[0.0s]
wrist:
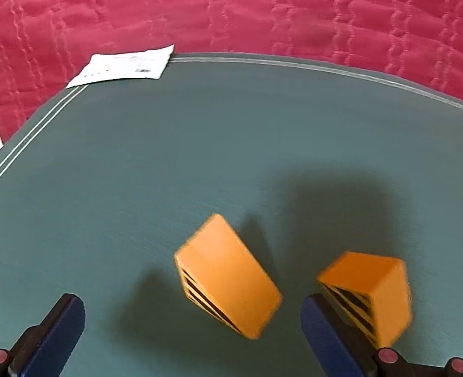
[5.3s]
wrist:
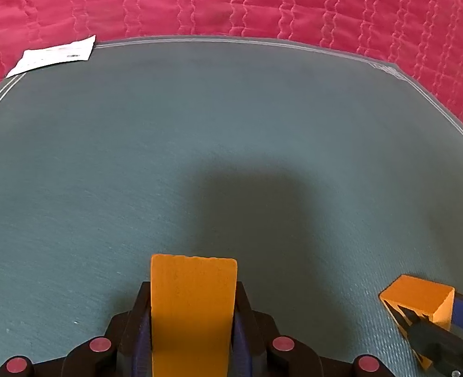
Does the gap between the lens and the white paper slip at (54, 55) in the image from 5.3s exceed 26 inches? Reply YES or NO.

NO

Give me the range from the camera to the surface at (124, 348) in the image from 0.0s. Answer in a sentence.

Seen from the camera, the surface at (124, 348) in the image from 0.0s lies at a depth of 4.7 inches.

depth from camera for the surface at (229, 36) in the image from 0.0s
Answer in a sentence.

The surface at (229, 36) in the image from 0.0s lies at roughly 16.4 inches from the camera.

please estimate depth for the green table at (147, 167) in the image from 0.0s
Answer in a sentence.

Looking through the camera, the green table at (147, 167) in the image from 0.0s is about 8.6 inches away.

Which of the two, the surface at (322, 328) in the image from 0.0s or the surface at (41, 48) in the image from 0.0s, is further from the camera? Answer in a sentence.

As for the surface at (322, 328) in the image from 0.0s and the surface at (41, 48) in the image from 0.0s, the farther away is the surface at (41, 48) in the image from 0.0s.

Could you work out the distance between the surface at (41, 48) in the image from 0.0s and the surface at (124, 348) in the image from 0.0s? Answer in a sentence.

The surface at (41, 48) in the image from 0.0s and the surface at (124, 348) in the image from 0.0s are 23.3 inches apart.

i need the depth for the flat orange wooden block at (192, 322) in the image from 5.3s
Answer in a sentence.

The distance between the camera and the flat orange wooden block at (192, 322) in the image from 5.3s comes out to 3.6 inches.

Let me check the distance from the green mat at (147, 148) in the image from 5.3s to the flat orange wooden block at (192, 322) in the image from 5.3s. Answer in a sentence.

The actual distance between the green mat at (147, 148) in the image from 5.3s and the flat orange wooden block at (192, 322) in the image from 5.3s is close to 6.2 inches.

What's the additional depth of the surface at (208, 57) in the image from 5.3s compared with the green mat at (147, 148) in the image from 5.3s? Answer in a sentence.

Along the optical axis, the surface at (208, 57) in the image from 5.3s is offset behind the green mat at (147, 148) in the image from 5.3s by 6.4 inches.

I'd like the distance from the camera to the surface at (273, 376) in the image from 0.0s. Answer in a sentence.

The surface at (273, 376) in the image from 0.0s lies at roughly 4.5 inches from the camera.

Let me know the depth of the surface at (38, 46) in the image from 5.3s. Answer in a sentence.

The distance between the lens and the surface at (38, 46) in the image from 5.3s is 16.7 inches.

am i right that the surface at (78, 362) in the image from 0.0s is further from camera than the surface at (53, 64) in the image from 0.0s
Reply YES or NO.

NO

